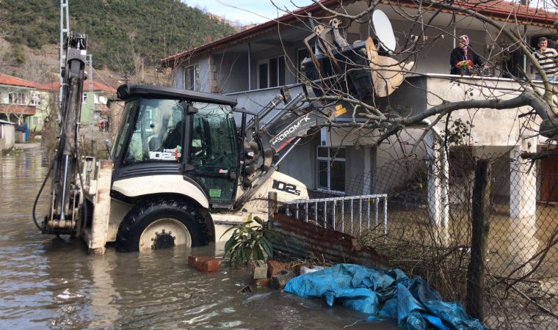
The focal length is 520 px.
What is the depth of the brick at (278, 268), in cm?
682.0
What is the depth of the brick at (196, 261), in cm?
776.6
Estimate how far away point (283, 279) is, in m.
6.551
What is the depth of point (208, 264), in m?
7.473
